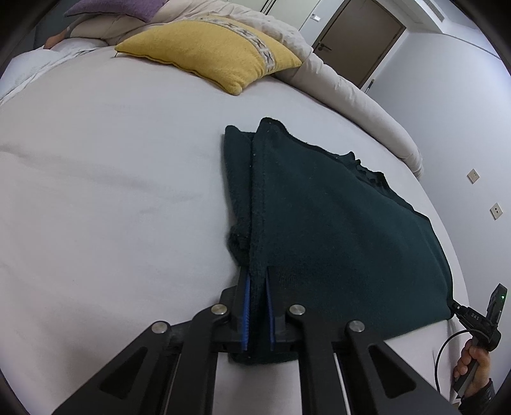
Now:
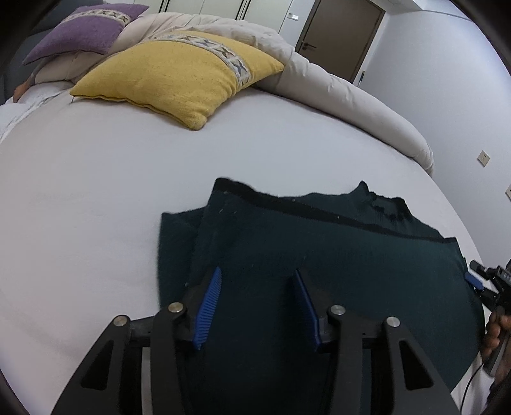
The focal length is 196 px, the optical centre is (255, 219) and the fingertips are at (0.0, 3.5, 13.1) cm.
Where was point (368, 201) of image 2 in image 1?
[355, 164]
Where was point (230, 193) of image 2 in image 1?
[273, 124]
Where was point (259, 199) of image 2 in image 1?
[289, 135]
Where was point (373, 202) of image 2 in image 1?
[358, 166]
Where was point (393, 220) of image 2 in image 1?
[373, 183]
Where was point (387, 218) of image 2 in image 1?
[368, 180]
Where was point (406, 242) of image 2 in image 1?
[386, 198]
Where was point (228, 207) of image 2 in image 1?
[272, 130]
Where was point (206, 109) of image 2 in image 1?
[243, 82]
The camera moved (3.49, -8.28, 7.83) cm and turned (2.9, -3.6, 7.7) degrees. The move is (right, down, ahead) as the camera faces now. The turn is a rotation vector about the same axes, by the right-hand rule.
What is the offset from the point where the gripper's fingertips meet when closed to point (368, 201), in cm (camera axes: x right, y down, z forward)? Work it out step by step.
Same point in image 1: (355, 164)
Lens distortion: too large to triangulate
Depth ≈ 22.1 cm
Right of the camera ≈ 14.5 cm
Down from the camera ≈ -2.3 cm
Offset = (right, down, depth) - fingertips = (14.5, -2.3, 22.1) - (0.0, 3.5, 13.1) = (14.5, -5.8, 9.0) cm
Is that point where the fingertips would close? no
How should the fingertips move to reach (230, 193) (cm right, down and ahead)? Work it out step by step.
Same point in image 1: (273, 124)
Lens distortion: too large to triangulate
Depth ≈ 15.3 cm
Right of the camera = (x - centre x) × depth / focal length = (230 - 255) × 15.3 / 196 = -2.0 cm
Down from the camera = (y - centre y) × depth / focal length = (193 - 219) × 15.3 / 196 = -2.0 cm
Offset = (right, down, depth) - fingertips = (-2.0, -2.0, 15.3) - (0.0, 3.5, 13.1) = (-2.0, -5.5, 2.2) cm
Is that point where the fingertips would close? no
